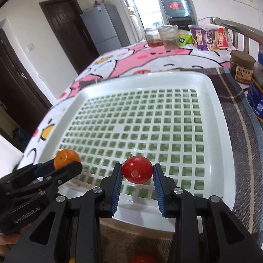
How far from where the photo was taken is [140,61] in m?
0.414

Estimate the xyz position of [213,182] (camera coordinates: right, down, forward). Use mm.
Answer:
(89, 55, 105)

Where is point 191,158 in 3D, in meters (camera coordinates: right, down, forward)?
(0.073, 0.032, 0.137)

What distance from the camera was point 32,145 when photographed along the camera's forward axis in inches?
12.73

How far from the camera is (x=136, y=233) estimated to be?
4.31 inches

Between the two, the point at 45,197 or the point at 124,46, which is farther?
the point at 124,46

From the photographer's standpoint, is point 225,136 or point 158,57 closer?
point 225,136

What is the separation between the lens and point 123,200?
0.431 feet

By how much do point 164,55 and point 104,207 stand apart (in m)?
0.493

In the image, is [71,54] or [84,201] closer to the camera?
[84,201]

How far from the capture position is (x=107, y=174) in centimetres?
16.1

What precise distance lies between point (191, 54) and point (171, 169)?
0.421 meters

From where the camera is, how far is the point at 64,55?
143.4 centimetres

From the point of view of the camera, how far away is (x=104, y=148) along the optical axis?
0.193 metres

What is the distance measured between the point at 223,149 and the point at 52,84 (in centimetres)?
184.2

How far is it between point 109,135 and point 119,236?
15.5 cm

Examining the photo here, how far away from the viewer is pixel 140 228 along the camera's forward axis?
0.113 metres
